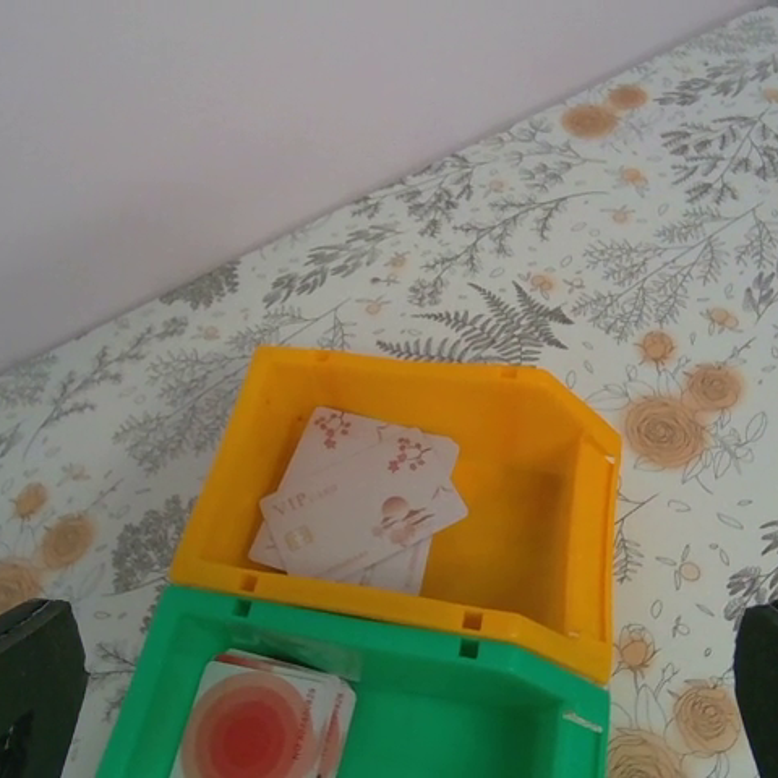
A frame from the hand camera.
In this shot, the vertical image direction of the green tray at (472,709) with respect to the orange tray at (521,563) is down.
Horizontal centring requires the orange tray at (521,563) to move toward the left.
